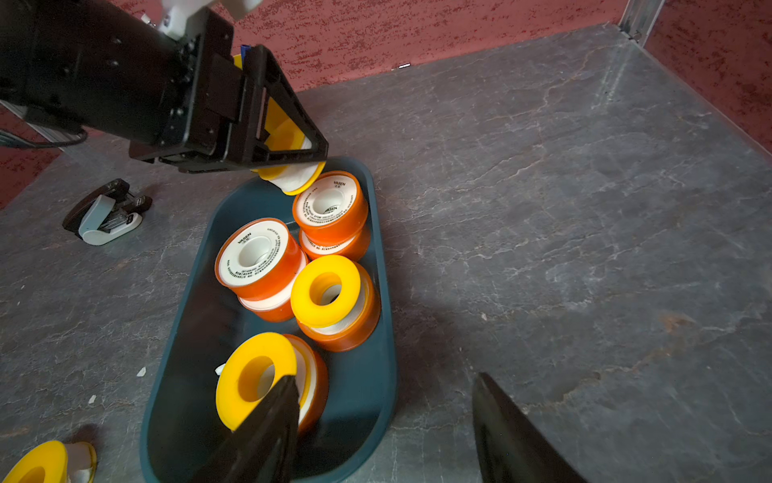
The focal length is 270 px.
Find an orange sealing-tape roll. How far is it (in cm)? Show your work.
Pixel: (333, 222)
Edges: (303, 232), (360, 187)
Span in pixels = sqrt((360 - 303)**2 + (232 - 187)**2) = 73 px
Real span ~ 6.5 cm
Distance = focal length * real span / span in pixels = 270 * 6.5 / 73 = 24.0 cm
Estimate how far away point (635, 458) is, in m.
0.162
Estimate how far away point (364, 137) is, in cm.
39.8
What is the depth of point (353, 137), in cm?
40.3
